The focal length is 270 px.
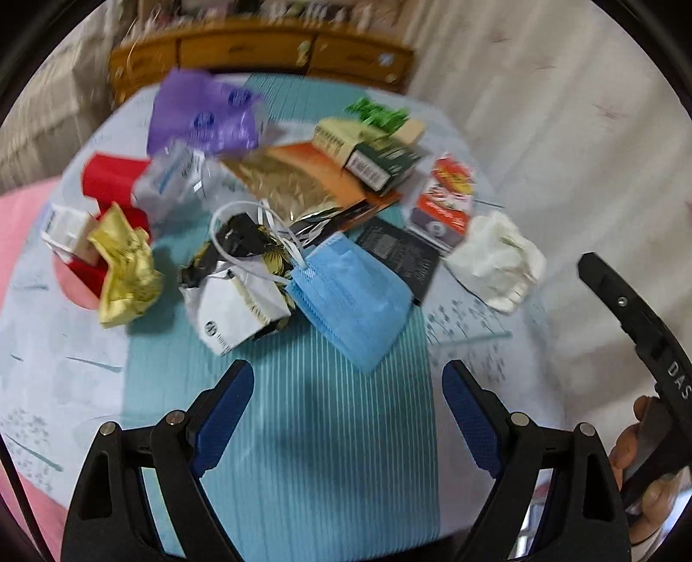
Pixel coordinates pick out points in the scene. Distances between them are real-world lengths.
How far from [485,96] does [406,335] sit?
530 millimetres

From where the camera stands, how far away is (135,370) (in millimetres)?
129

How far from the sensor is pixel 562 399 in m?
0.200

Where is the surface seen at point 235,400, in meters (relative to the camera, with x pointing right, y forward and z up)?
(-0.042, 0.089, -0.041)

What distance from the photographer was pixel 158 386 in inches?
5.13

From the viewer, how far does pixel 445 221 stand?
21.0cm

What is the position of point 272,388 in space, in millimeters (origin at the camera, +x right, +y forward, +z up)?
(-44, 152, -59)

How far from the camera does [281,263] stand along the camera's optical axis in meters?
0.152

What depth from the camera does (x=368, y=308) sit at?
166mm

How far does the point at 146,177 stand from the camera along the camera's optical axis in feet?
0.472

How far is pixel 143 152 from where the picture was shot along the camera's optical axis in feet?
0.695

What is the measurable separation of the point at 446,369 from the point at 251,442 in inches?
4.58

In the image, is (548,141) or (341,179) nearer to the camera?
(341,179)

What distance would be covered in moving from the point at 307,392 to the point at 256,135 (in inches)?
9.99

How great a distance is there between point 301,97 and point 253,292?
35.6cm

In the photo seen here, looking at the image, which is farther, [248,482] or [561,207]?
[561,207]

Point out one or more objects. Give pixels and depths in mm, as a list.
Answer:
- gold foil pouch (286, 186): 183 mm
- red-and-white carton (446, 195): 222 mm
- crumpled gold wrapper (126, 268): 121 mm
- crumpled black-and-white wrapper (236, 298): 127 mm
- purple plastic bag (203, 115): 212 mm
- black flat packet (402, 255): 214 mm
